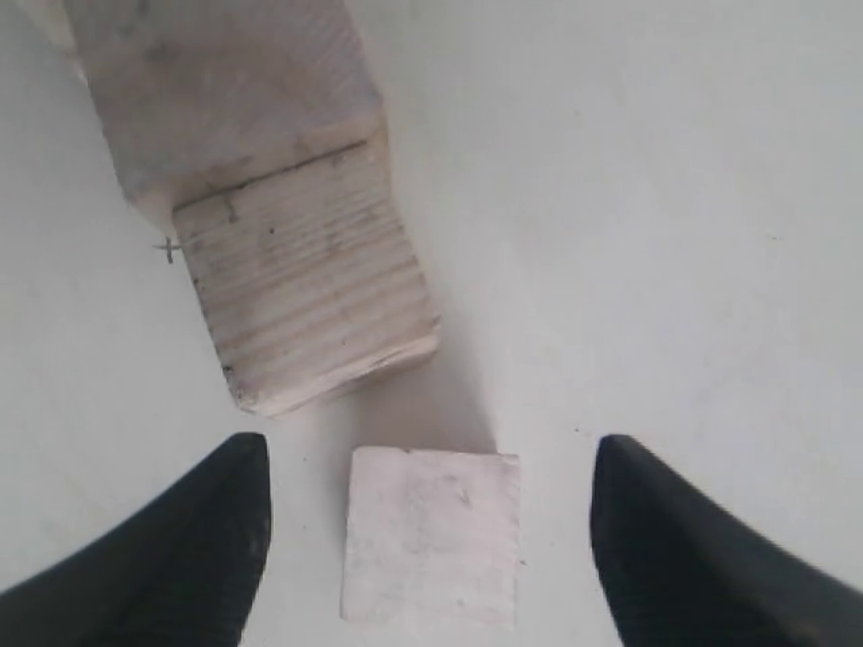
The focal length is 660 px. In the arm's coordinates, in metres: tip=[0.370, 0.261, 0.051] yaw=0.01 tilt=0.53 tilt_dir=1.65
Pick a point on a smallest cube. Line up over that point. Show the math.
Smallest cube: at (432, 553)
Going straight down, the gripper lands at: (429, 462)
Error right in the image ≈ 0.001 m
Error up in the image ≈ -0.019 m
Image right, in the arm's axes = (cos(yaw), sin(yaw)) = (cos(0.01), sin(0.01)) = (1.000, 0.010)
Image up, in the arm's axes = (-sin(yaw), cos(yaw)) = (-0.010, 1.000)
Move = error right × image right + error up × image up = 0.001 × (1.000, 0.010) + (-0.019) × (-0.010, 1.000) = (0.001, -0.019) m
Goal = tip + move = (0.370, 0.261) + (0.001, -0.019) = (0.371, 0.242) m
Length of the move = √(0.001² + (-0.019)²) = 0.019 m
Already lined up (within 0.02 m)? 0.019 < 0.02, so yes
